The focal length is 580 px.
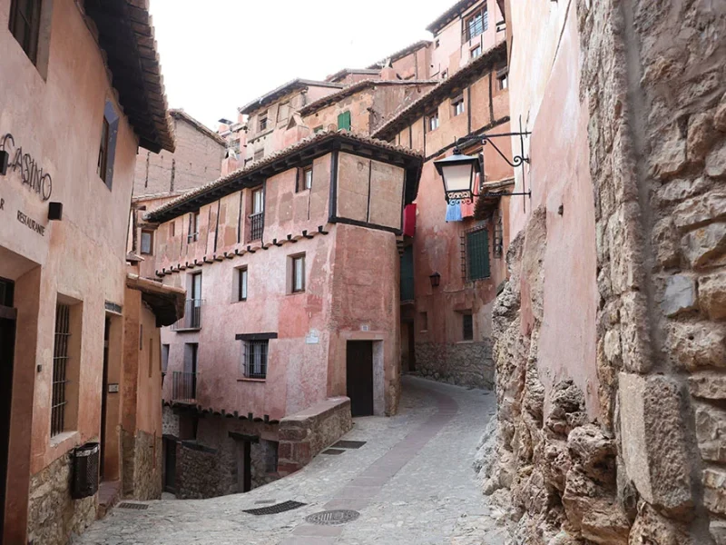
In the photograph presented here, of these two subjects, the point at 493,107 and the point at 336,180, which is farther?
the point at 493,107

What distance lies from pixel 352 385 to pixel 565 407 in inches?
495

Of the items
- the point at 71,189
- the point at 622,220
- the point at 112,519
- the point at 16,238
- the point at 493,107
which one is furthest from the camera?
the point at 493,107

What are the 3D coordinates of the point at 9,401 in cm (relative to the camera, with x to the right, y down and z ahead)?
(-331, 120, 543)

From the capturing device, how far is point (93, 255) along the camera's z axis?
782cm

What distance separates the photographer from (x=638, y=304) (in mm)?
2434

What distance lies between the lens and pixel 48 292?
5.83m

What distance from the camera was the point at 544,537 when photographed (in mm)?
3764

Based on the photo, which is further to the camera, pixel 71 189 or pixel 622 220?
pixel 71 189

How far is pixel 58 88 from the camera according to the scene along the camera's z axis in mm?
6043

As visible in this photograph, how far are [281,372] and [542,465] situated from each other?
507 inches

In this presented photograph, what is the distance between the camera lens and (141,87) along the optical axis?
8.60m

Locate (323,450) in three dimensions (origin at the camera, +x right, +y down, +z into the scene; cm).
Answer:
(-83, 374, 1215)

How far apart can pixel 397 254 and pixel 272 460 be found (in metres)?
7.14

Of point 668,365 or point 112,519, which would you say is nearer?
point 668,365

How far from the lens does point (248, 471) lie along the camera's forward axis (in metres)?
17.8

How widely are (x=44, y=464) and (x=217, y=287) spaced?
47.5 feet

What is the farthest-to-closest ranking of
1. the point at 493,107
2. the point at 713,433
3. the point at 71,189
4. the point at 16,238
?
the point at 493,107, the point at 71,189, the point at 16,238, the point at 713,433

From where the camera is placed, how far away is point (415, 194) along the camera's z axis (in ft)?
68.7

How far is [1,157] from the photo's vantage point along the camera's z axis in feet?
14.9

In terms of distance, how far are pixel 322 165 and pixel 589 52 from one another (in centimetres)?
1343

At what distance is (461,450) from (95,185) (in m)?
7.79

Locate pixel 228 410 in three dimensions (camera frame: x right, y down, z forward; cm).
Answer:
(-430, 439, 1850)
